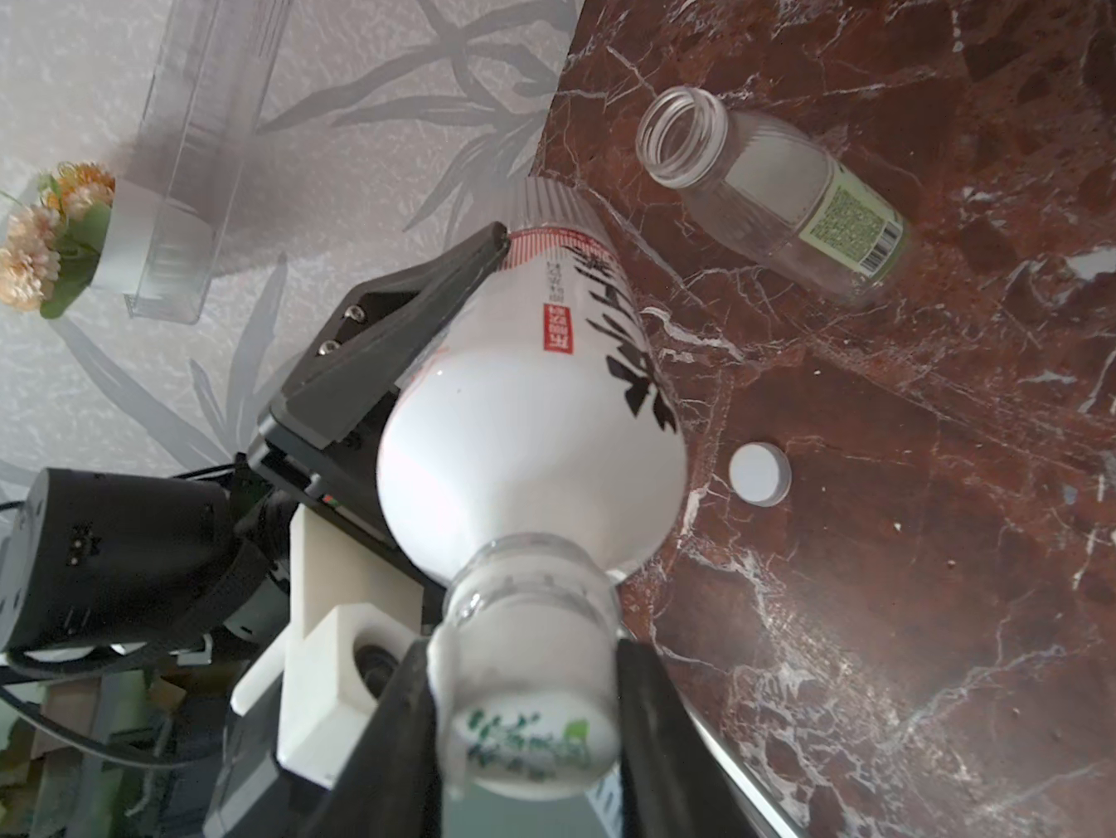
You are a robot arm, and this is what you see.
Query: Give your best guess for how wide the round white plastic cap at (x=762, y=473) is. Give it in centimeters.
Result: It measures about 4 centimeters.
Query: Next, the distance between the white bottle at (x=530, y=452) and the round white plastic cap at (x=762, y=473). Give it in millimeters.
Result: About 324 millimeters.
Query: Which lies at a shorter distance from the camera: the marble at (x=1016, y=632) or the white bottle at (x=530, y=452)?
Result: Closer: the white bottle
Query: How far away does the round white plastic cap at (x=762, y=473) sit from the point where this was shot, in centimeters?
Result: I'd say 39 centimeters.
